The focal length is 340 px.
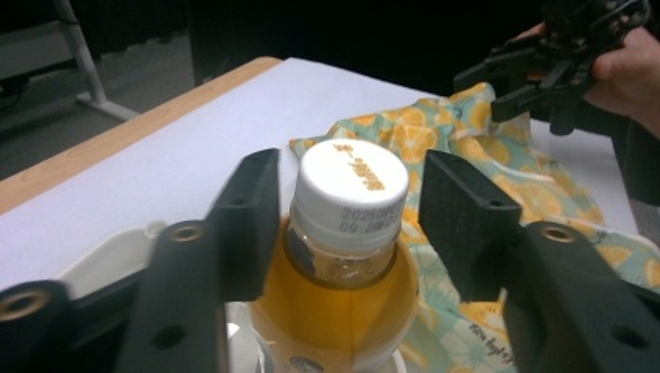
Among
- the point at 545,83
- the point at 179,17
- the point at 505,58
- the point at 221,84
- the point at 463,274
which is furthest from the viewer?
the point at 179,17

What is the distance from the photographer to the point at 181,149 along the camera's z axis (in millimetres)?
367

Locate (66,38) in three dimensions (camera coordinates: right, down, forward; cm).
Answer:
(-112.3, -63.4, 142.5)

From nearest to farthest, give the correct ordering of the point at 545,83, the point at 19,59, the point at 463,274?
the point at 463,274 < the point at 545,83 < the point at 19,59

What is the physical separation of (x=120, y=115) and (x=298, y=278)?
1.78 m

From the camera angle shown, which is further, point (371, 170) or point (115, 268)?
point (115, 268)

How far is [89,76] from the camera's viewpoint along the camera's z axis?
1.52m

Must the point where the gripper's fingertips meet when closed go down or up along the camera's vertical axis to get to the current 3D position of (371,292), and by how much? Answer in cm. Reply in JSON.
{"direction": "down", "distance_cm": 3.4}

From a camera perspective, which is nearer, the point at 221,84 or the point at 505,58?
the point at 505,58

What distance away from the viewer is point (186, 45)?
2.33 meters

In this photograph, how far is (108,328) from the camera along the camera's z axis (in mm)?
62

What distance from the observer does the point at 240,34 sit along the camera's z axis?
4.905ft

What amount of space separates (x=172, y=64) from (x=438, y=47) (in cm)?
171.7

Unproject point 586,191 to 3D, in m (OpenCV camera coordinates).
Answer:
(0.244, 0.005, 0.319)

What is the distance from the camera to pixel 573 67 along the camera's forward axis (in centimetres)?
30.9

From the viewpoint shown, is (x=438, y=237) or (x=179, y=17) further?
(x=179, y=17)

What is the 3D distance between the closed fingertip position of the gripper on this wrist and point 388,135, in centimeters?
20.8

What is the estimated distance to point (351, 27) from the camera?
3.890 ft

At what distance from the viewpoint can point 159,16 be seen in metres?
2.23

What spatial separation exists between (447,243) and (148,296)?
0.234 feet

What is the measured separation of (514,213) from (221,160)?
1.067ft

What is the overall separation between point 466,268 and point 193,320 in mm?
62

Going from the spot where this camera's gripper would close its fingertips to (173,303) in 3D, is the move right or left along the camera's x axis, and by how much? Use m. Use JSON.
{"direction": "left", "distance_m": 0.030}

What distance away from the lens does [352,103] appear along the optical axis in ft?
1.60

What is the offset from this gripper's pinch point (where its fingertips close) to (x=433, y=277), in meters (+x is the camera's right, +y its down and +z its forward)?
(0.057, 0.058, 0.092)

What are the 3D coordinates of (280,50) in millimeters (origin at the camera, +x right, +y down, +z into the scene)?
(-207, -575, 1420)

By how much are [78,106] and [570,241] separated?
205.8 centimetres
